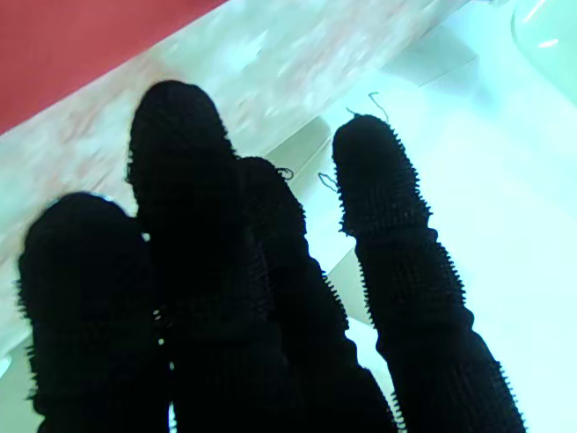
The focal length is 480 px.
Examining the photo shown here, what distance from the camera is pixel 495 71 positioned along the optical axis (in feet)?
2.172

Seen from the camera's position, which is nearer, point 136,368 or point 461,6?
point 136,368

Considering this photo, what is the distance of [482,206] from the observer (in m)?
0.574

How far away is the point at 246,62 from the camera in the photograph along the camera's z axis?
1.094 ft

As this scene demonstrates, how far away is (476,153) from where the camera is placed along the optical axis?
606 millimetres

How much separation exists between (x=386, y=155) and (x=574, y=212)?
58.1 cm

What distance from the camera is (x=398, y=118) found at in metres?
0.614

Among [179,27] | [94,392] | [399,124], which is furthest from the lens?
[399,124]

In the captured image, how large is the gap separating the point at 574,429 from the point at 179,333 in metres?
0.546

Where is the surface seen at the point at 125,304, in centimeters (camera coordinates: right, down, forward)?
(-2.6, 1.4, 8.0)

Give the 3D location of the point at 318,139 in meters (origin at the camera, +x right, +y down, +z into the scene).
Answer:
(0.038, -0.090, 0.559)

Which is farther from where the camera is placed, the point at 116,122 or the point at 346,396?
the point at 116,122

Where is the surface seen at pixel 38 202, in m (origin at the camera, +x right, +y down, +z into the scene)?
(-0.137, -0.008, 0.281)

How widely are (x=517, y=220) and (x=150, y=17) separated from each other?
49.6cm

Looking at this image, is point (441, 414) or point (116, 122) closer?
point (441, 414)

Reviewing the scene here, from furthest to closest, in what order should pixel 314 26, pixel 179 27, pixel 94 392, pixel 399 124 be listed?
pixel 399 124 > pixel 314 26 > pixel 179 27 > pixel 94 392

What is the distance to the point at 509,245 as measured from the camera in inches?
21.75

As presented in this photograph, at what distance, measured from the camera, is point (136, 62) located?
0.816ft

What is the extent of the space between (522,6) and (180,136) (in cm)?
57.9

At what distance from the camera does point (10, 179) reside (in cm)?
24.9

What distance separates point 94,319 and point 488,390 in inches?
2.86

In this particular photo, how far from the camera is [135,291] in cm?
8.1
